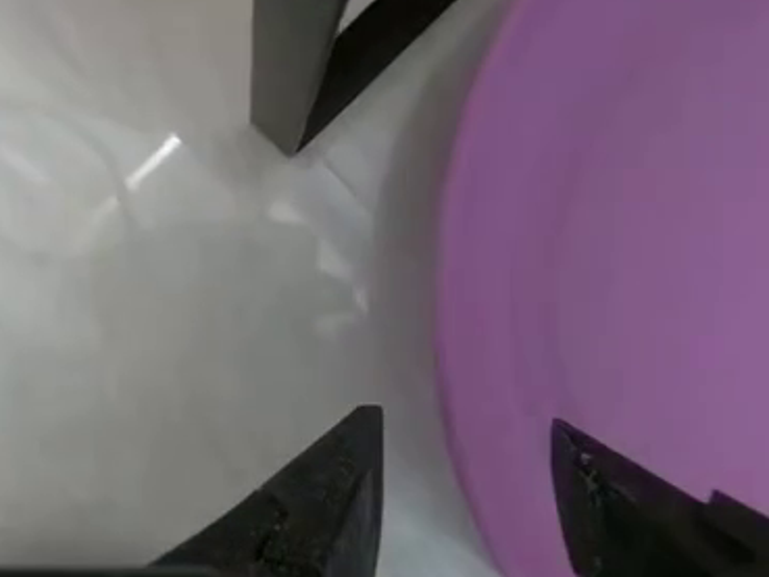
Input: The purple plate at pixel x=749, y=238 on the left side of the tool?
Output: Nope.
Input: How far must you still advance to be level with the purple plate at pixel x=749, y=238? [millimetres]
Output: 67 mm.
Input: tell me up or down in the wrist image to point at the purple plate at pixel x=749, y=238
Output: Up.
